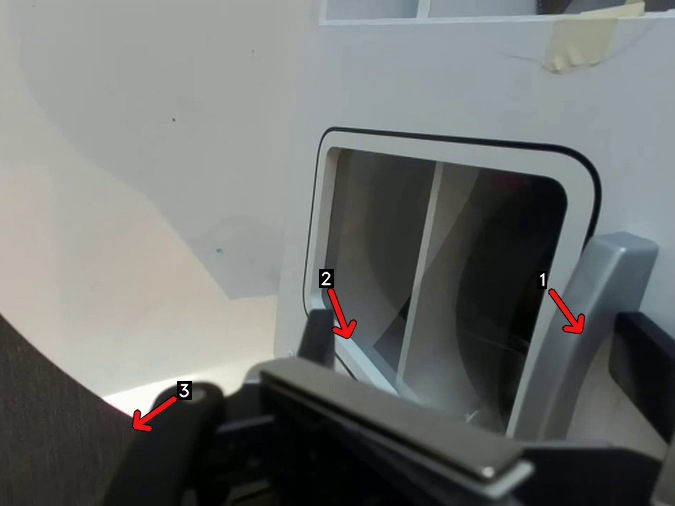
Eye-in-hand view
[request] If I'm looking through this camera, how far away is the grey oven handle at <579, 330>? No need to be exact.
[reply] 6 inches
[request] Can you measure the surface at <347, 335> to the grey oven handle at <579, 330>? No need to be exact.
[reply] 8 inches
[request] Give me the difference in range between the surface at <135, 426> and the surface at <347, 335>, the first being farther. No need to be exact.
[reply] 42 inches
